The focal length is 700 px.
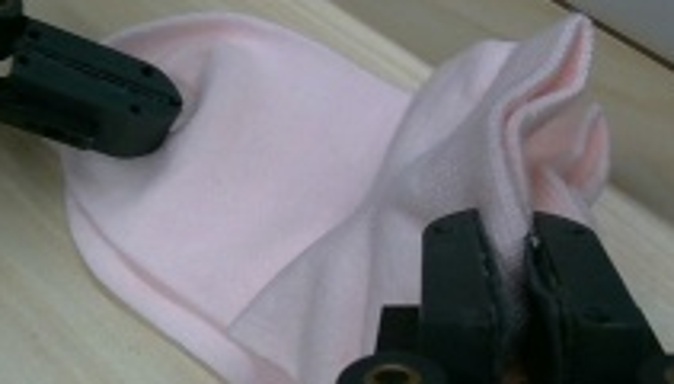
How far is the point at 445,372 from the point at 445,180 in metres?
0.04

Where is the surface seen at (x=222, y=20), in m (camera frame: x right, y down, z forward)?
(-0.033, -0.051, 0.218)

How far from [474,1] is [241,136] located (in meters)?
0.09

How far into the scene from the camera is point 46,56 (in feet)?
0.60

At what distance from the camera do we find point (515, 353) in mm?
88

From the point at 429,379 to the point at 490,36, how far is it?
16.3 cm

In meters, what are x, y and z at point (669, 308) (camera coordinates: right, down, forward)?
(0.084, 0.029, 0.163)

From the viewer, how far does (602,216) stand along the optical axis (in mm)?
178

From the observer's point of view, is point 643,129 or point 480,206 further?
point 643,129

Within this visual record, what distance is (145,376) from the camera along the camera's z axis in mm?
184

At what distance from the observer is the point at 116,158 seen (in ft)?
0.66

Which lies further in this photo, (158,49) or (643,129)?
(158,49)

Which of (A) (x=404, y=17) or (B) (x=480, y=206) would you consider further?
(A) (x=404, y=17)

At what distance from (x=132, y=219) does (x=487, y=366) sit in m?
0.14

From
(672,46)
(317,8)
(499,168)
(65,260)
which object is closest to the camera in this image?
(499,168)

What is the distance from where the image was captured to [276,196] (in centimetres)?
19.1

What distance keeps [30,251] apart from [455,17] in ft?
0.47

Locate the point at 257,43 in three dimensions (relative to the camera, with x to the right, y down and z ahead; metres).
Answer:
(-0.023, -0.044, 0.215)

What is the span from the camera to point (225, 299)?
0.18 metres

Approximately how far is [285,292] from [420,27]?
98mm

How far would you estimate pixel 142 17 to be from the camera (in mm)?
242

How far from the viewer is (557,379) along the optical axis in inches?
2.89

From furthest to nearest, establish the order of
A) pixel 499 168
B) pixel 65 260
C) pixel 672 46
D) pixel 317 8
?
1. pixel 317 8
2. pixel 65 260
3. pixel 672 46
4. pixel 499 168
